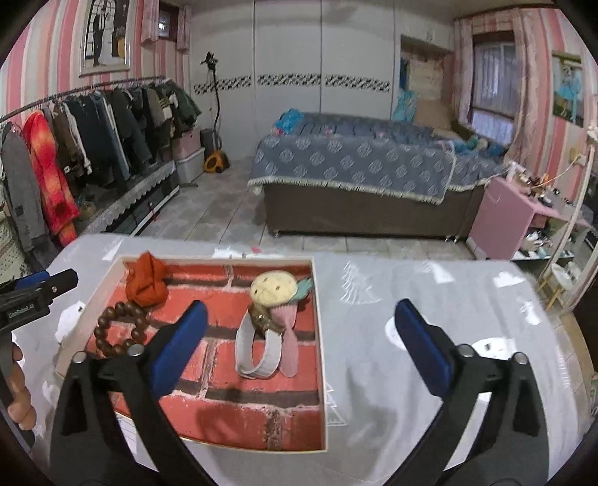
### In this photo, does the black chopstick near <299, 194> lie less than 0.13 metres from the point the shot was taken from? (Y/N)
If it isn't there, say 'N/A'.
N/A

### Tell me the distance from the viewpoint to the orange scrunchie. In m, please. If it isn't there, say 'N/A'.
0.252

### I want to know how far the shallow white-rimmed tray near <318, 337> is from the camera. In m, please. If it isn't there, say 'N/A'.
0.218

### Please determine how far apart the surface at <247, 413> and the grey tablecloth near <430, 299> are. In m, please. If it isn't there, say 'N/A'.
0.267

